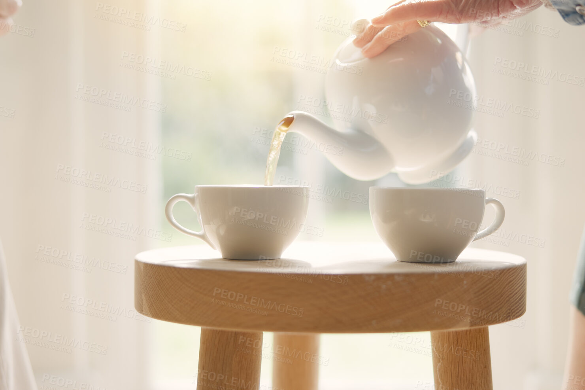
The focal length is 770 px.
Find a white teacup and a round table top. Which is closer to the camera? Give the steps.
White teacup: at (246, 217), depth ≈ 63.0 cm
Round table top: at (328, 290), depth ≈ 56.9 cm
Comparison: 56.9 < 63.0
Closer: round table top
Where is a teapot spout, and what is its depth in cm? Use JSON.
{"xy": [345, 147], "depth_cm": 69.0}
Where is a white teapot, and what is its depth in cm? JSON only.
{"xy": [396, 109], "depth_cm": 68.6}
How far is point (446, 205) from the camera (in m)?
0.63
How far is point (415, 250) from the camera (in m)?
0.65
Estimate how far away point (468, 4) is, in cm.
73.2
